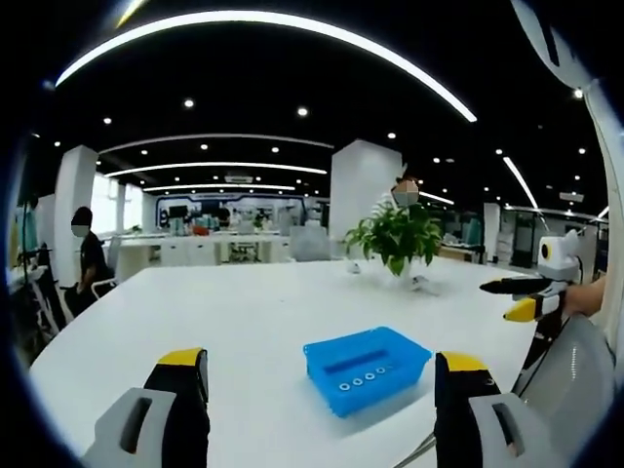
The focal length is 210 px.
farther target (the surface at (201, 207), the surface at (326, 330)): the surface at (201, 207)
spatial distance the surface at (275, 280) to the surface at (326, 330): 0.44 m
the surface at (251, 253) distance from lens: 4.60 m
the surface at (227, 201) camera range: 4.73 m
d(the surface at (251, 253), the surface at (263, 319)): 4.40 m
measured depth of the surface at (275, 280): 0.83 m
